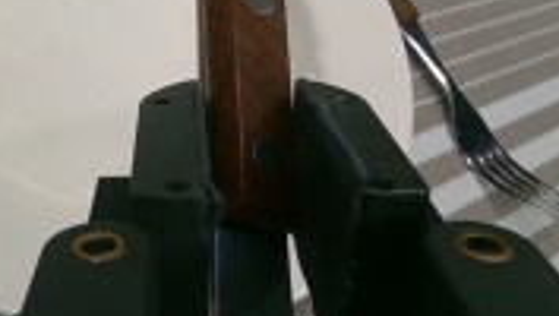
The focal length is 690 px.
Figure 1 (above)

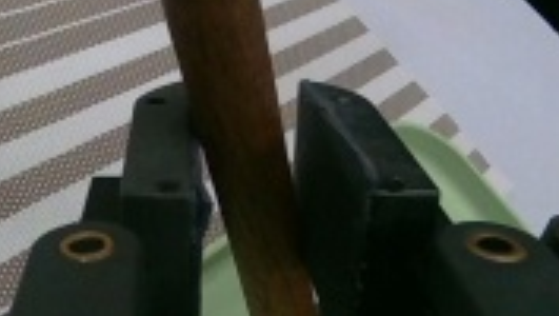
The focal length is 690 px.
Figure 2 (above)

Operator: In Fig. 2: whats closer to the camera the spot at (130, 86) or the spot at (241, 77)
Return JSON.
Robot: {"answer": "spot at (241, 77)"}
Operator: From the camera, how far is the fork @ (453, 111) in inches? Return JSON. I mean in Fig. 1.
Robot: {"answer_in": 12.4}
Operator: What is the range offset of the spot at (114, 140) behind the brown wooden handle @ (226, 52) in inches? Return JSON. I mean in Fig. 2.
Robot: {"answer_in": 6.1}
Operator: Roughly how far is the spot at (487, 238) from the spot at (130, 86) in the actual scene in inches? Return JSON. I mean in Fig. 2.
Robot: {"answer_in": 7.9}
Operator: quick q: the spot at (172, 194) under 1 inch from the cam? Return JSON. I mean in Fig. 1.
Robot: {"answer": false}
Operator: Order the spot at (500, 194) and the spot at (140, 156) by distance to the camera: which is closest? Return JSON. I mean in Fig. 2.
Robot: {"answer": "spot at (140, 156)"}
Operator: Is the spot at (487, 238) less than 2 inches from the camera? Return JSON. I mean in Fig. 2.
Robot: {"answer": false}
